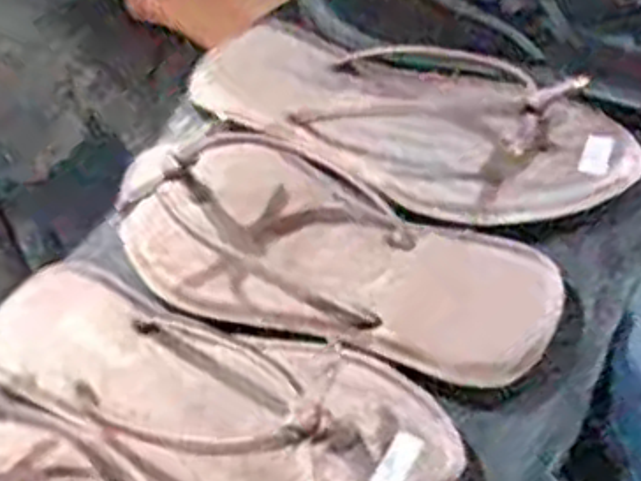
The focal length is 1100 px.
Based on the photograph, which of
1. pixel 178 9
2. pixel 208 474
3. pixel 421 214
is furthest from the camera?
pixel 178 9

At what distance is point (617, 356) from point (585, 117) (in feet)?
0.408

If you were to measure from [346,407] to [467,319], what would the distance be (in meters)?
0.064

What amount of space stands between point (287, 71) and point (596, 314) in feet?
0.706

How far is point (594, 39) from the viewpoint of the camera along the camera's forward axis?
1.913 ft

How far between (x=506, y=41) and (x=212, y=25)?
19.7 cm

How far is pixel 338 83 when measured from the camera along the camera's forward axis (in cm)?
56.3

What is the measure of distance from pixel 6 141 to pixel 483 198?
0.360m

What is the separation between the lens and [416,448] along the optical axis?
43.9 centimetres

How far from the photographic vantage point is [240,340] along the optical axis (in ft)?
1.605

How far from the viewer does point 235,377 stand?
18.86 inches

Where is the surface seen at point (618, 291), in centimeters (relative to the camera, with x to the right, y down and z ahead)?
(12.7, 2.2, 45.8)

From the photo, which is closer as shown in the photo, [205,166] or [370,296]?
[370,296]

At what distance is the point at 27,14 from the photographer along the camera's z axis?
75.6 cm

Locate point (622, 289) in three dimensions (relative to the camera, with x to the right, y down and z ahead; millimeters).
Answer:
(128, 21, 458)

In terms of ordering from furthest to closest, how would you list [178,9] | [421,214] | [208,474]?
[178,9], [421,214], [208,474]

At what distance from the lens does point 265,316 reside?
0.494 m

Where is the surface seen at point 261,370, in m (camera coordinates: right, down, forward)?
(-0.025, 0.056, 0.476)

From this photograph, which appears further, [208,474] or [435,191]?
[435,191]

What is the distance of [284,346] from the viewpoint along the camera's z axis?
481mm

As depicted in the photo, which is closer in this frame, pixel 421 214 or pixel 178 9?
pixel 421 214

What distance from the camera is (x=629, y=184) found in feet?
1.581

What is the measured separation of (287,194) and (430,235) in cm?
7.4
